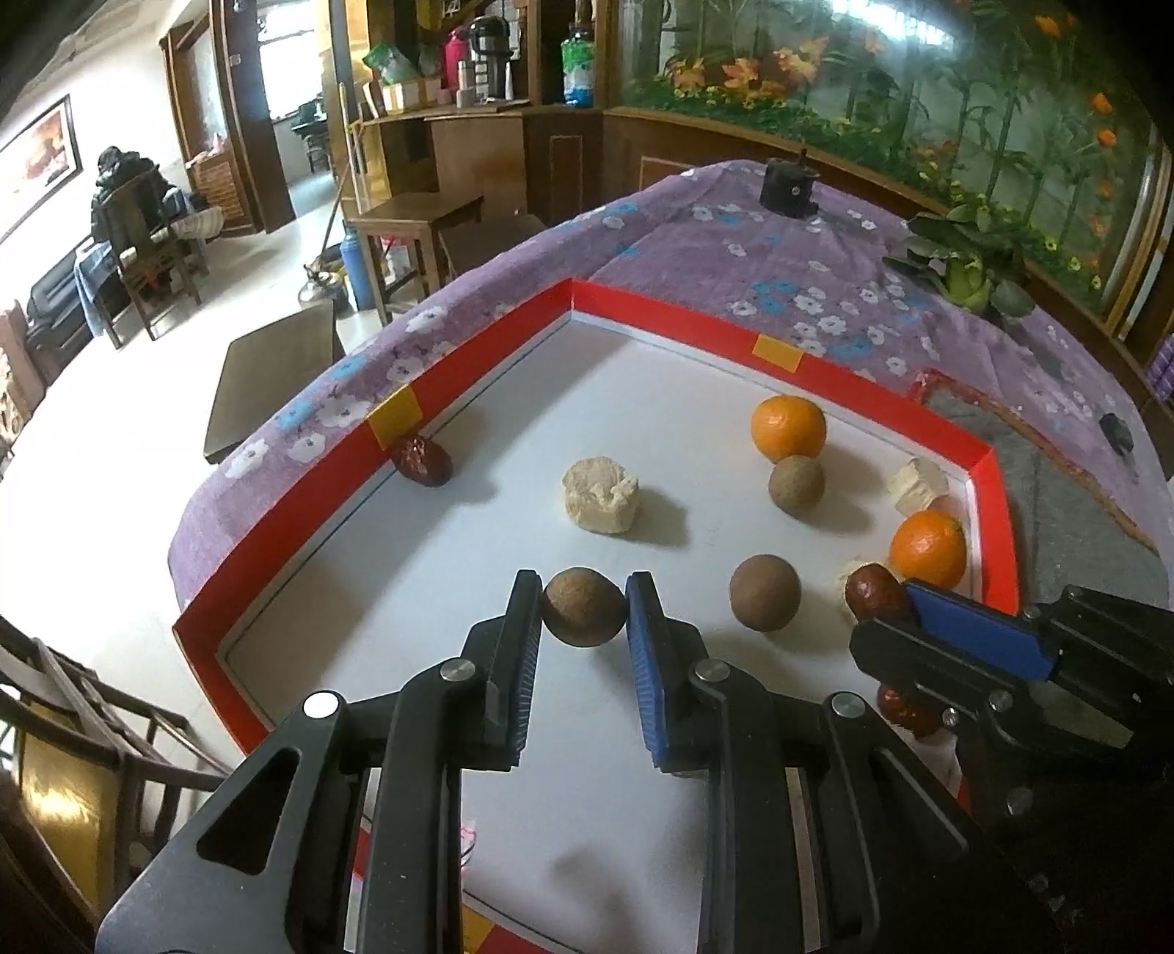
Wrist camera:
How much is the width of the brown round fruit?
That'd be about 2.2 cm.
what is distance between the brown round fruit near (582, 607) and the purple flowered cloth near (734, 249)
roughly 35.4 cm
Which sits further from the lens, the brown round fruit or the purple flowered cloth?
Farther: the purple flowered cloth
